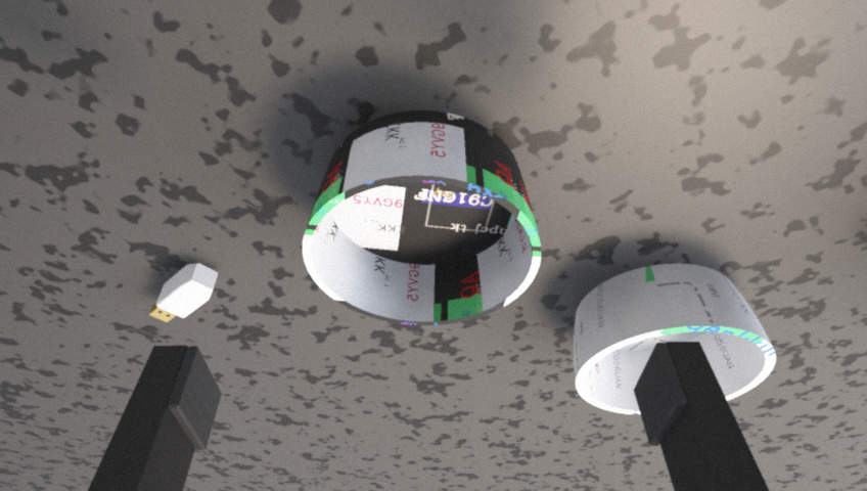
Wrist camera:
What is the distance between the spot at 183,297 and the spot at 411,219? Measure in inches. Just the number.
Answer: 3.9
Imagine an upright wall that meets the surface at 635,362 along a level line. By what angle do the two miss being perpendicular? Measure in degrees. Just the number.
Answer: 79
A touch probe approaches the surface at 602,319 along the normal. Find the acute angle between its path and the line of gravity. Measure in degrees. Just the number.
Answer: 83
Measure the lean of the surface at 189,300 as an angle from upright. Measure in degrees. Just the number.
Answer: 90
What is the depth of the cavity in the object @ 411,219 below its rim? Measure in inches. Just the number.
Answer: 0.9
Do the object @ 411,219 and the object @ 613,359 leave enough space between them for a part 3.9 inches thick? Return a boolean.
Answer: false
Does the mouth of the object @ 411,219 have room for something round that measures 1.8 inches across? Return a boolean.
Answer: true
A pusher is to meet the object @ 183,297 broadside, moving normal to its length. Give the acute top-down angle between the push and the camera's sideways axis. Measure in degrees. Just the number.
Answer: 46
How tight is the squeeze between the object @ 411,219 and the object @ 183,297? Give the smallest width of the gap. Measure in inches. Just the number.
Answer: 2.4
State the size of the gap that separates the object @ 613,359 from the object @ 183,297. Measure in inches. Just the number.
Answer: 5.8
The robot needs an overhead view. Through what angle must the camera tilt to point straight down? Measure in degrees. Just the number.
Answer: 50
